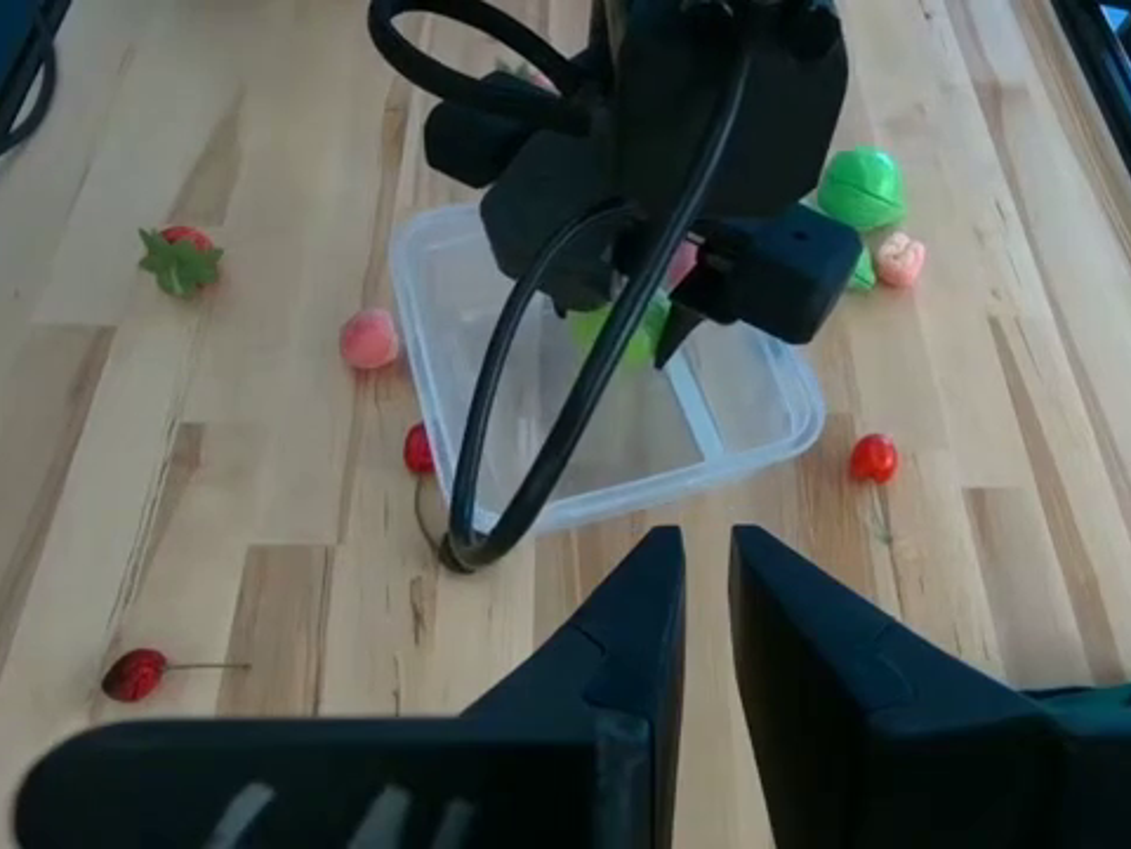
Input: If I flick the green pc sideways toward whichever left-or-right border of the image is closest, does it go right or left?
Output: right
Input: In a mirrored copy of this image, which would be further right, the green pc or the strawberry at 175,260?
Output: the strawberry
